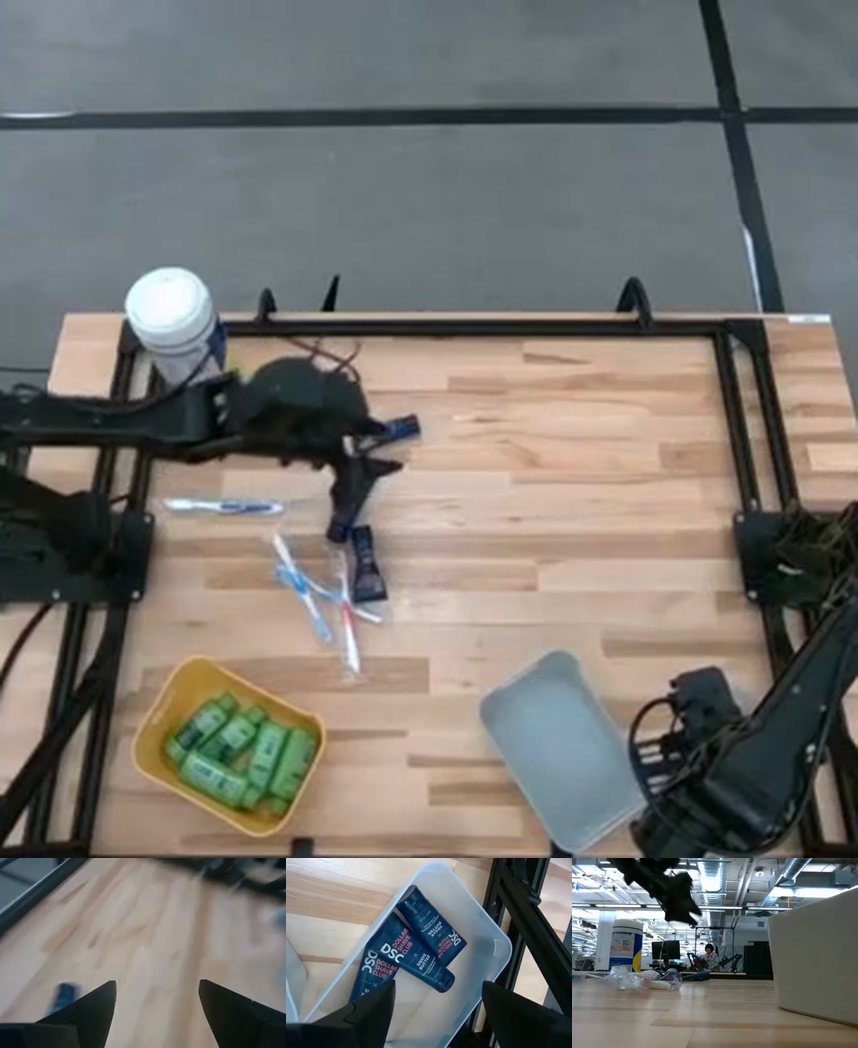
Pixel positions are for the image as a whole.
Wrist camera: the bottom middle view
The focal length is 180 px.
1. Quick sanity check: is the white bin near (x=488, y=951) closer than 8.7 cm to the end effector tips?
no
